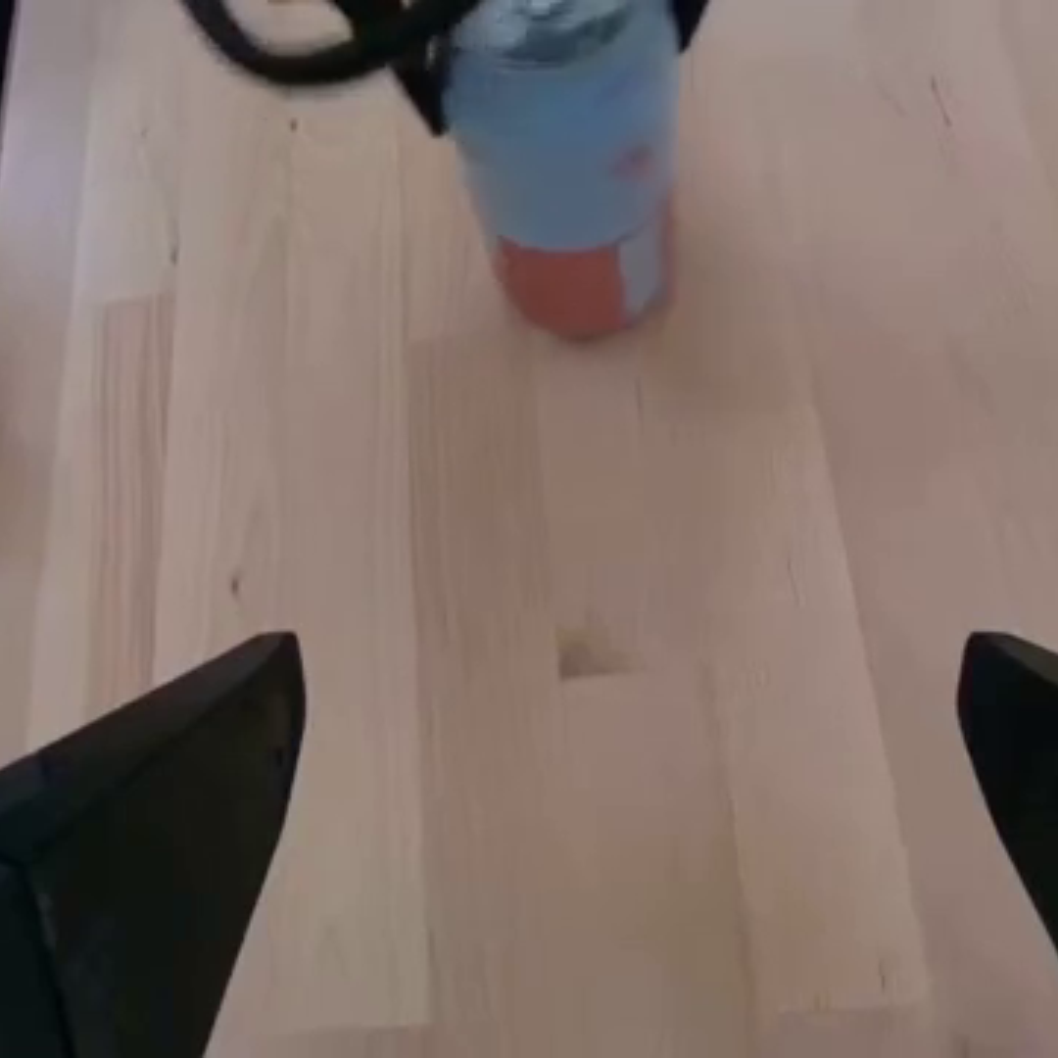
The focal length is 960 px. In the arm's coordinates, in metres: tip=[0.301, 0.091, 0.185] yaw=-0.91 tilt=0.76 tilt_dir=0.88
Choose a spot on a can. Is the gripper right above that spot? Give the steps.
Can: at (565, 63)
Going straight down, the gripper lands at: (719, 827)
Gap right in the picture: about -0.021 m
Gap up in the picture: about 0.170 m
Picture right, in the arm's axes = (cos(yaw), sin(yaw)) = (cos(-0.91), sin(-0.91)) = (0.614, -0.790)
Picture up, in the arm's axes = (-sin(yaw), cos(yaw)) = (0.790, 0.614)
Move = gap right * picture right + gap up * picture up = -0.021 * (0.614, -0.790) + 0.170 * (0.790, 0.614) = (0.121, 0.121) m
Goal = tip + move = (0.301, 0.091) + (0.121, 0.121) = (0.422, 0.212) m
Length of the move = sqrt(0.121^2 + 0.121^2) = 0.171 m
Lined up (within 0.02 m)? 0.171 >= 0.02, so no
